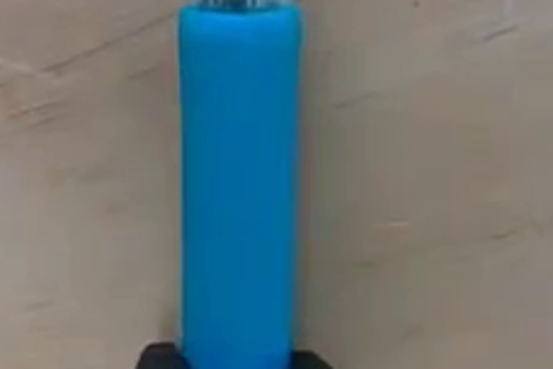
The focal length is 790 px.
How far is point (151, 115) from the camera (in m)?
0.09
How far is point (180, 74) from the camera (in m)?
0.08
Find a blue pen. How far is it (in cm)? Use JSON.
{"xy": [241, 178], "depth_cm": 8.4}
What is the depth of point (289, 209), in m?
0.09
